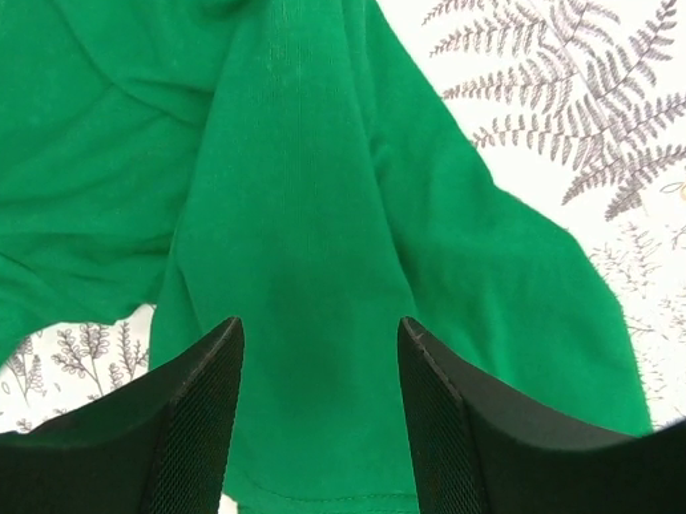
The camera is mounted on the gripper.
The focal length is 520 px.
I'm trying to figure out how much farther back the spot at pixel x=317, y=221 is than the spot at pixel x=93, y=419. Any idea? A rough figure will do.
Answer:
102 mm
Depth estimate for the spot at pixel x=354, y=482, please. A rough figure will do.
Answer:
201 mm
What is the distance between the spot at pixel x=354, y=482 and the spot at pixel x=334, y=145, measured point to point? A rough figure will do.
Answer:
128 mm
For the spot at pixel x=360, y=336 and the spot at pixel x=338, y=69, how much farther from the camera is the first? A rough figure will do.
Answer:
30 mm
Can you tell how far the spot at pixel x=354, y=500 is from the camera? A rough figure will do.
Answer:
203 mm
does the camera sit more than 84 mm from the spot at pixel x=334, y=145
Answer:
yes
